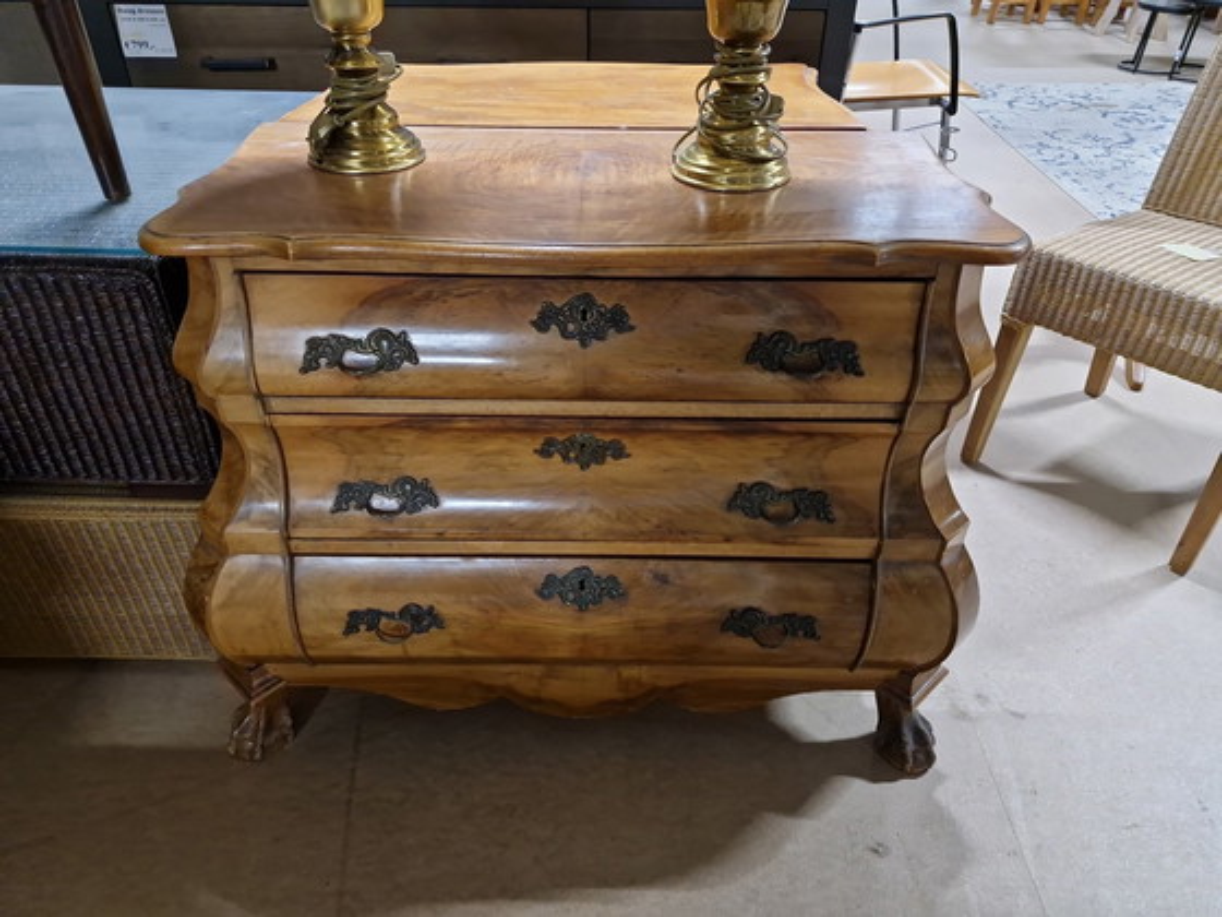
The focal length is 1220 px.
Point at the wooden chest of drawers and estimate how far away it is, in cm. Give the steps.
Pixel: (581, 424)
Edge pixels: (201, 398), (948, 424)
Apparent size = √((948 - 201)² + (424 - 398)²) = 747 px
True size ≈ 87.2 cm
Distance from the camera = focal length · true size / apparent size = 1220 · 87.2 / 747 = 142.4 cm
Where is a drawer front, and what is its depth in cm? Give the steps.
Pixel: (585, 335)
Edge pixels: (258, 335), (913, 341)
Apparent size = √((913 - 258)² + (341 - 335)²) = 655 px
True size ≈ 72.2 cm
Distance from the camera = focal length · true size / apparent size = 1220 · 72.2 / 655 = 134.5 cm
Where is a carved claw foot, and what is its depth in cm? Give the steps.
Pixel: (260, 717)
Edge pixels: (258, 760), (262, 669)
Apparent size = √((262 - 258)² + (760 - 669)²) = 91 px
True size ≈ 12.8 cm
Distance from the camera = focal length · true size / apparent size = 1220 · 12.8 / 91 = 171.6 cm
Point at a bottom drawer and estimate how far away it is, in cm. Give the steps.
Pixel: (583, 610)
Edge pixels: (300, 605), (867, 610)
Apparent size = √((867 - 300)² + (610 - 605)²) = 567 px
True size ≈ 70.5 cm
Distance from the camera = focal length · true size / apparent size = 1220 · 70.5 / 567 = 151.7 cm
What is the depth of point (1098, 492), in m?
2.287
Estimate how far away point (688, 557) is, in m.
1.497
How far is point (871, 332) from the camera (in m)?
1.345
